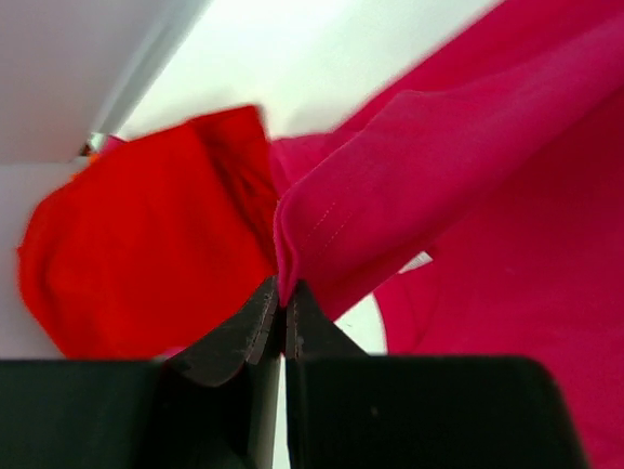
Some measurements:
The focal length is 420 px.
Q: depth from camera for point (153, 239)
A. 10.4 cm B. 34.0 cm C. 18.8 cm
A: B. 34.0 cm
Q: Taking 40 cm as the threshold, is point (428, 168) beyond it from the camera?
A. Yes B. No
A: B. No
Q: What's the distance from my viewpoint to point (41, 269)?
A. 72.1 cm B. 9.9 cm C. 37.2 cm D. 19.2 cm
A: C. 37.2 cm
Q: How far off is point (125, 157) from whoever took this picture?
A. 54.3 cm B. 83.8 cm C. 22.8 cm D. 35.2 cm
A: D. 35.2 cm
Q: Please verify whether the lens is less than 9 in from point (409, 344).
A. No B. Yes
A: A. No
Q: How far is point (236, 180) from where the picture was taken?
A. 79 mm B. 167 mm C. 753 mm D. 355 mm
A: D. 355 mm
